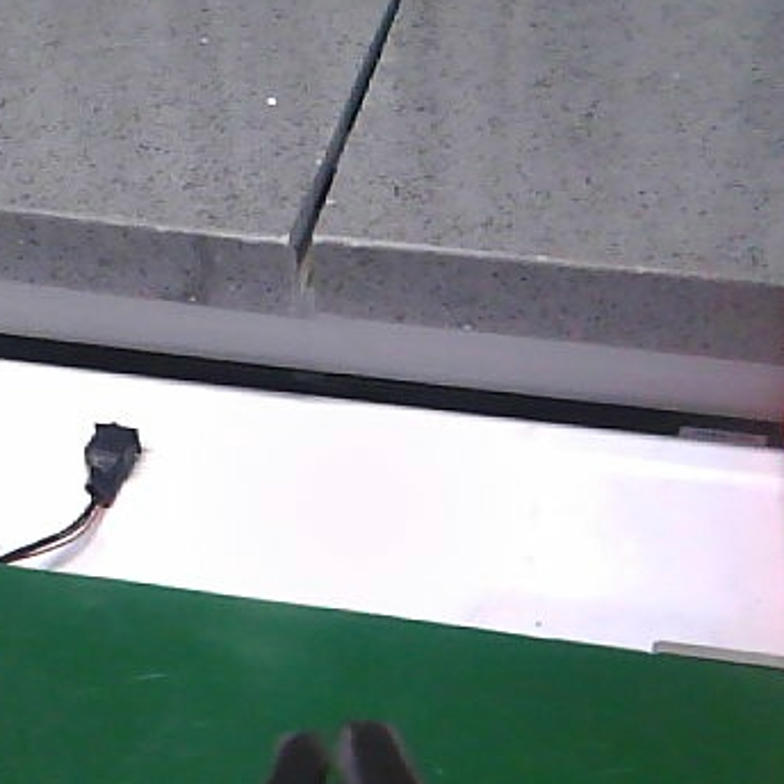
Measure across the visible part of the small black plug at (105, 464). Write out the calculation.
Physical size ≈ 3.7 cm
Edges: (90, 495), (125, 426)
Size in pixels = √((125 - 90)² + (495 - 426)²) = 77 px
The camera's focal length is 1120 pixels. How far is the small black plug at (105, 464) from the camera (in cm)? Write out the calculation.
Distance from the camera = focal length · physical size / size in pixels = 1120 · 3.7 / 77 = 53.8 cm
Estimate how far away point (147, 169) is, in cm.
50.7
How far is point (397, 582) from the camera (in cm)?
46.5
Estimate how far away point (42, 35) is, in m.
0.60
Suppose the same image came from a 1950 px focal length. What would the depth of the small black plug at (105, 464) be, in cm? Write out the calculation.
Distance from the camera = focal length · physical size / size in pixels = 1950 · 3.7 / 77 = 93.7 cm
